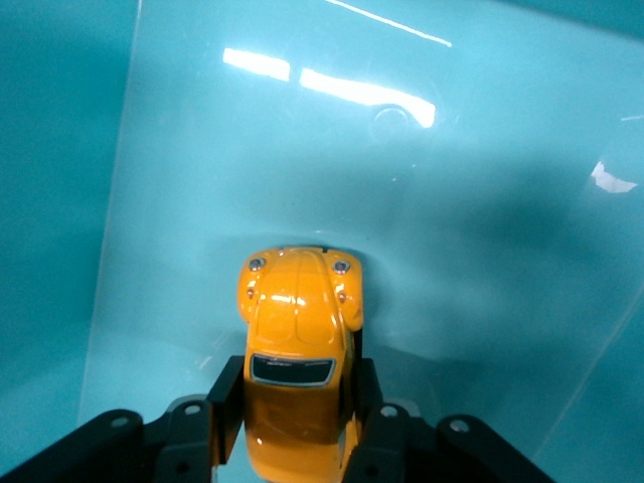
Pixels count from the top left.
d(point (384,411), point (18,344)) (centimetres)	14.6
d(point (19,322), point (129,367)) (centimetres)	6.2
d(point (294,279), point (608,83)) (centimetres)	12.7
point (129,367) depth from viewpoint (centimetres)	20.1
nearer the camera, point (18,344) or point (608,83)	point (608,83)
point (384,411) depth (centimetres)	11.6
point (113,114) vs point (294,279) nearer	point (294,279)
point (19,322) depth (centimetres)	15.1
